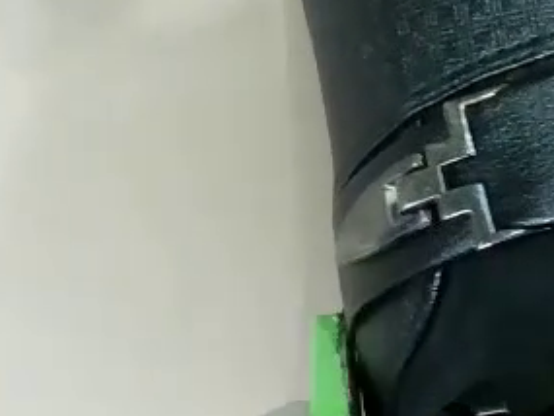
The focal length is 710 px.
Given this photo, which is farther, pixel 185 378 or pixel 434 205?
pixel 185 378

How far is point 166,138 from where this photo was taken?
16.8cm

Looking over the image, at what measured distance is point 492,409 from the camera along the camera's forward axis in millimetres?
106

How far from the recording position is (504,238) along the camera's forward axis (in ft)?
0.314

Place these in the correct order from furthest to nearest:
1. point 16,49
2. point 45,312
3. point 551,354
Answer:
1. point 45,312
2. point 16,49
3. point 551,354

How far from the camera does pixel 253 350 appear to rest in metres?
0.195

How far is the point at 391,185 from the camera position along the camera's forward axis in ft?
0.356

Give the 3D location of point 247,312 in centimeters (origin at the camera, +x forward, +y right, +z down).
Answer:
(19.0, -0.8, 2.8)

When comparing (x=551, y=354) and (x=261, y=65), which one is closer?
(x=551, y=354)

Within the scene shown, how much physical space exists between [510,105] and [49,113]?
110 millimetres

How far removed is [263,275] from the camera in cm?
18.6

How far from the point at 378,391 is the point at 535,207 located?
1.62 inches

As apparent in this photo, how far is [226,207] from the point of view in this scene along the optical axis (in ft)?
0.581

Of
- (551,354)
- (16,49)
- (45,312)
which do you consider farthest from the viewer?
(45,312)

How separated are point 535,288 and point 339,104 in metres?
0.049

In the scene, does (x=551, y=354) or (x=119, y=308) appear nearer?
(x=551, y=354)

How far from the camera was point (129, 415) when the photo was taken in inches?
7.88

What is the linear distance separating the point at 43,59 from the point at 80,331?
2.93 inches

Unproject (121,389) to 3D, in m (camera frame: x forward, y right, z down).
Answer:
(0.196, -0.045, 0.053)

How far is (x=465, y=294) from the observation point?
100 millimetres

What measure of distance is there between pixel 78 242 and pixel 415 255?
10.1cm

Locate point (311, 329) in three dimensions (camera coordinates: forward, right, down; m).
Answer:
(0.194, 0.009, 0.034)
